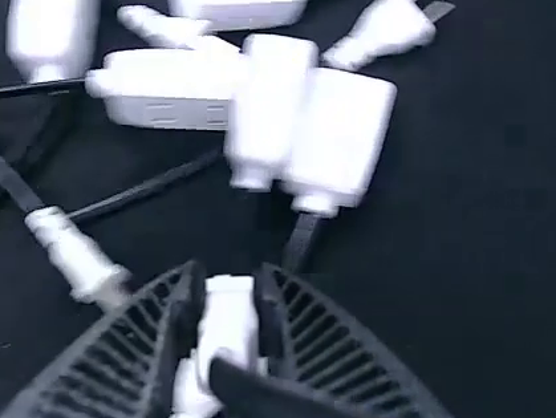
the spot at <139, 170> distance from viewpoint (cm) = 24.2
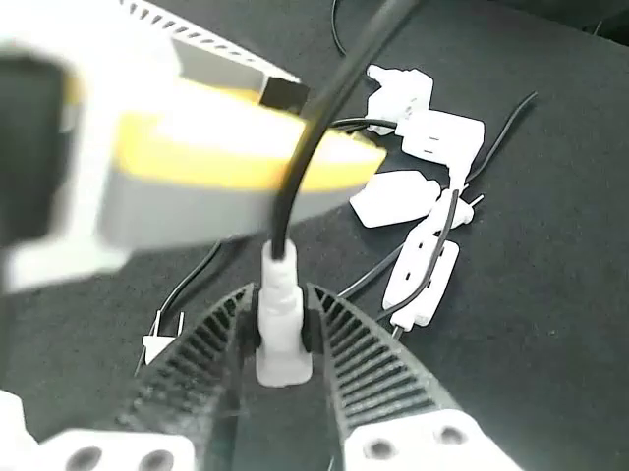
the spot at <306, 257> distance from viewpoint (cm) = 27.7
